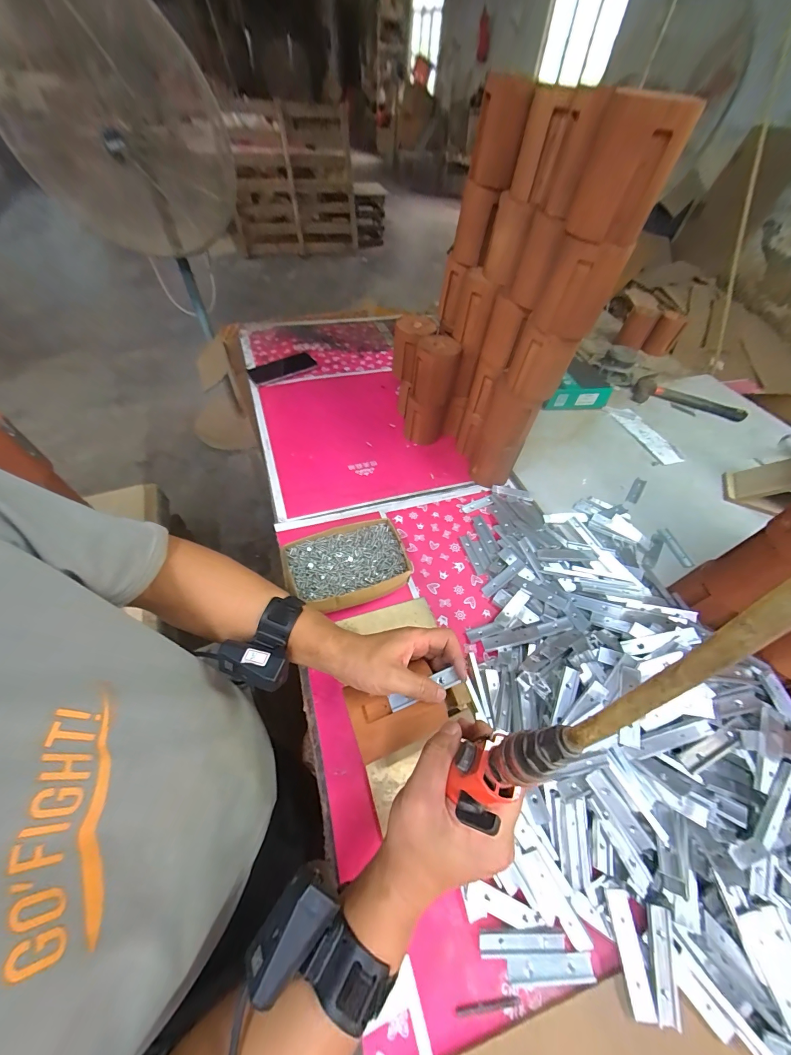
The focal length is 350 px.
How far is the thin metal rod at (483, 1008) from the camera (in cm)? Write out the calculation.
Edges: (455, 1012), (518, 1001)
Physical size across the line of sight ≈ 5.6 cm
Apparent size = √((518 − 455)² + (1012 − 1001)²) = 64 px
Depth = focal length × physical size ÷ apparent size = 350 × 5.6 ÷ 64 = 30.6 cm
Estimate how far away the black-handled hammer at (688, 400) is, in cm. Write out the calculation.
Edges: (630, 389), (747, 412)
Physical size across the line of sight ≈ 30.1 cm
Apparent size = √((747 − 630)² + (412 − 389)²) = 119 px
Depth = focal length × physical size ÷ apparent size = 350 × 30.1 ÷ 119 = 88.5 cm
